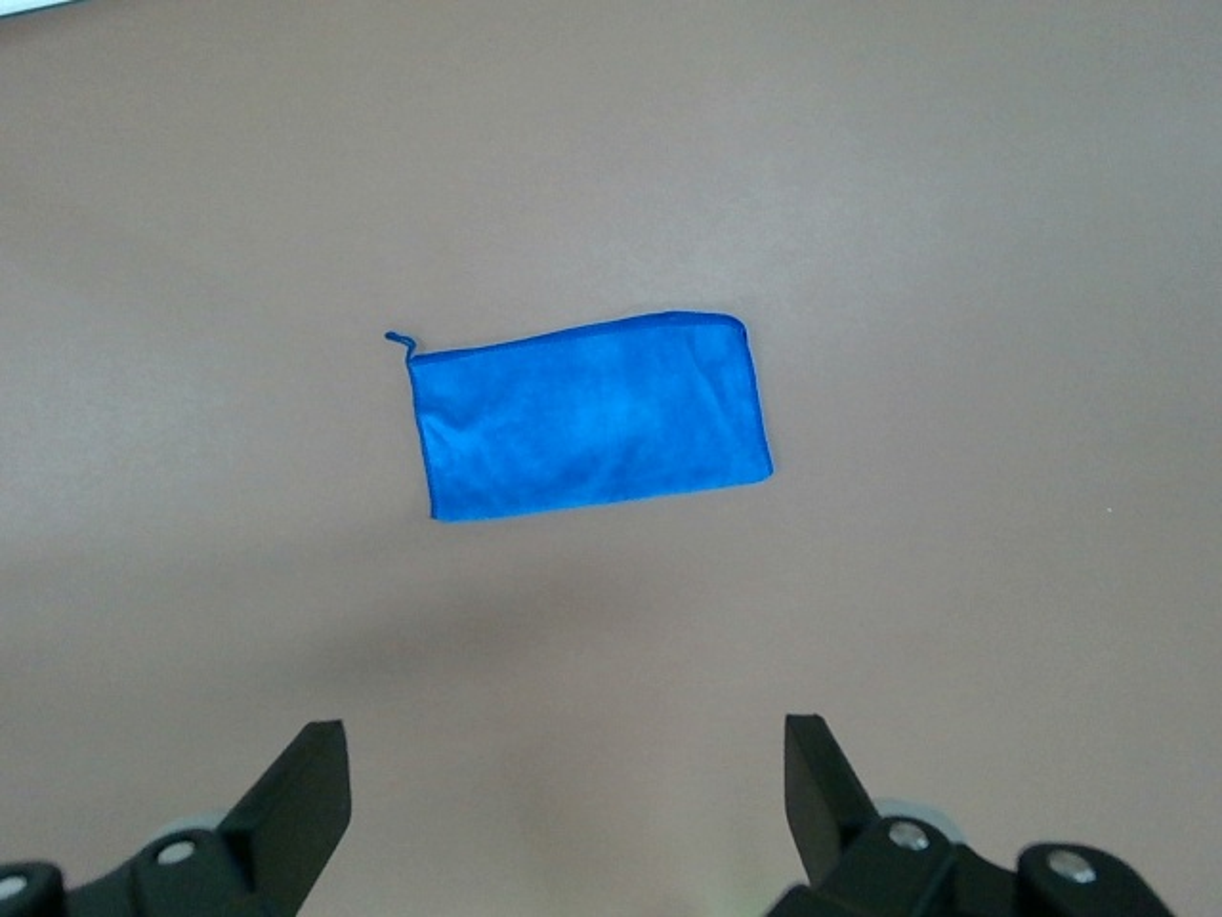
Q: Set the gripper width for the cloth @ (631, 409): how wide is it?
A: 150 mm
Q: What is the longest measurement of the cloth @ (631, 409)?
A: 290 mm
